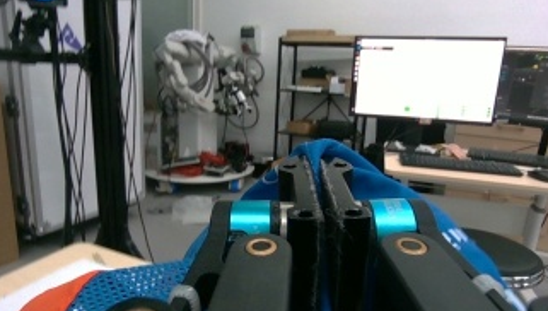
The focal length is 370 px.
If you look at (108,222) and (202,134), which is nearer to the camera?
(108,222)

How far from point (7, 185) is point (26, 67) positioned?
585 millimetres

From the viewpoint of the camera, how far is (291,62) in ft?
11.486

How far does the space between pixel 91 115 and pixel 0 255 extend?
3.324ft

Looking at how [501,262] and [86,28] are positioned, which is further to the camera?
[86,28]

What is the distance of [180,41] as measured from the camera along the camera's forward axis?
9.677ft

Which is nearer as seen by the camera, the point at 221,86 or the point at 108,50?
the point at 108,50

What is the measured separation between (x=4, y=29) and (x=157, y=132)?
4.959 ft

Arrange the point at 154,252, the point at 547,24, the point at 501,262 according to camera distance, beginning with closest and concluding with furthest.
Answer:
the point at 501,262
the point at 154,252
the point at 547,24

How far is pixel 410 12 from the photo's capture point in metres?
2.942

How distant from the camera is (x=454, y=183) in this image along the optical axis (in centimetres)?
133.6

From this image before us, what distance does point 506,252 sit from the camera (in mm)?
1104

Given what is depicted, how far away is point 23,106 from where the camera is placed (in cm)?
175.3

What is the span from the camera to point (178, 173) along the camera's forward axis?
299.8 cm

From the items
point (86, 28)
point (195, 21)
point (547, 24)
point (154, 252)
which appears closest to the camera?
point (86, 28)

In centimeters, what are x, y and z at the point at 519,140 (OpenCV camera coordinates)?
(146.6, -8.6, 220.7)

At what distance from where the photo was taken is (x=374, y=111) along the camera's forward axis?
1.747 m

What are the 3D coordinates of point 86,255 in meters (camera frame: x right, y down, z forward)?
(-0.353, 0.188, 0.688)

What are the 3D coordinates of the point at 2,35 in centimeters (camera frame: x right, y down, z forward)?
(-119.0, -52.7, 162.9)

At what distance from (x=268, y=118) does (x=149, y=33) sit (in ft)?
4.344

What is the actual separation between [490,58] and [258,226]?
1781 mm

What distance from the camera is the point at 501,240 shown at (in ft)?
3.879

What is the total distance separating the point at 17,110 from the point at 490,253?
2.050m
